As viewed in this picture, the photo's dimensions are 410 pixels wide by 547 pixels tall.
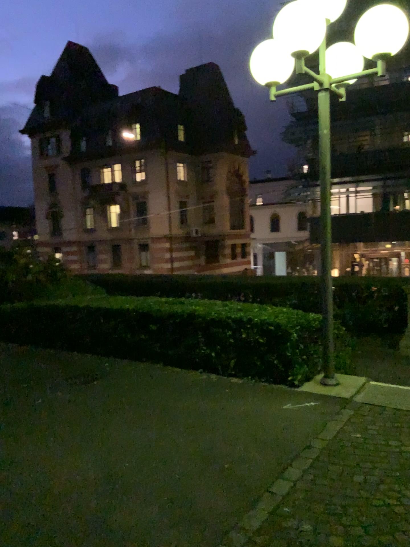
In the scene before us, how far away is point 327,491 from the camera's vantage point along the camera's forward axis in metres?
2.90

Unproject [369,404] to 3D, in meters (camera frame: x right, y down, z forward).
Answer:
(1.59, 1.31, 4.39)

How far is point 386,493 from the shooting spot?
9.42 feet

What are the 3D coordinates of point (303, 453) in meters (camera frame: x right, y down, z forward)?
(0.74, 1.39, 3.42)

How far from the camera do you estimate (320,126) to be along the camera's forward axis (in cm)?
491

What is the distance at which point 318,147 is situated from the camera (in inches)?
193

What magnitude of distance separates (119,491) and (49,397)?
2250 mm

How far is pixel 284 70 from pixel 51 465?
158 inches

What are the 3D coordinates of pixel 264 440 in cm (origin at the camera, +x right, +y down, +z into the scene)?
(49, 139, 366)

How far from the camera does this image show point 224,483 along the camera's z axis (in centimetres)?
303

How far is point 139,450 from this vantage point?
3.56 meters

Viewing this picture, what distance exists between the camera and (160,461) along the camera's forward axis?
11.0 feet

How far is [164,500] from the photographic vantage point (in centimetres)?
285

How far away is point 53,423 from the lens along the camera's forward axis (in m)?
4.20
